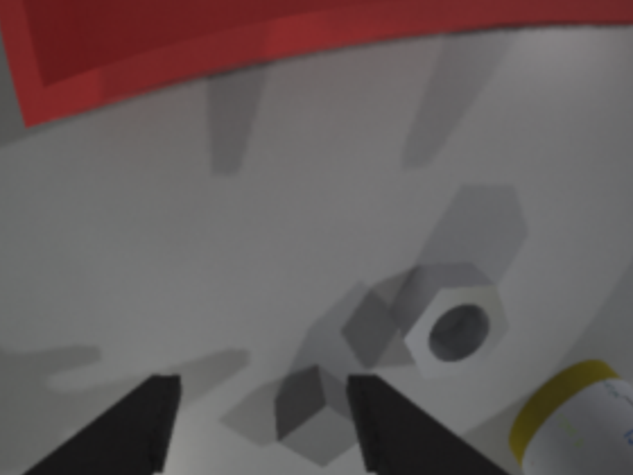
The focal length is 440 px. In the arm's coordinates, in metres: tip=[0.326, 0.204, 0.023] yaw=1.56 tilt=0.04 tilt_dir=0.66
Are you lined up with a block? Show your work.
Block: pixel (315, 417)
Spot straight below the gripper: (260, 319)
Offset right in the image ≈ 0.016 m
Offset up in the image ≈ -0.023 m
Image right, in the arm's axes = (cos(yaw), sin(yaw)) = (cos(1.56), sin(1.56)) = (0.011, 1.000)
Image up, in the arm's axes = (-sin(yaw), cos(yaw)) = (-1.000, 0.011)
Move = offset right * image right + offset up * image up = 0.016 * (0.011, 1.000) + (-0.023) * (-1.000, 0.011) = (0.023, 0.016) m
Target = tip + move = (0.326, 0.204) + (0.023, 0.016) = (0.349, 0.220) m
Distance to move = sqrt(0.023^2 + 0.016^2) = 0.028 m
Lined up (within 0.02 m)? 0.028 >= 0.02, so no
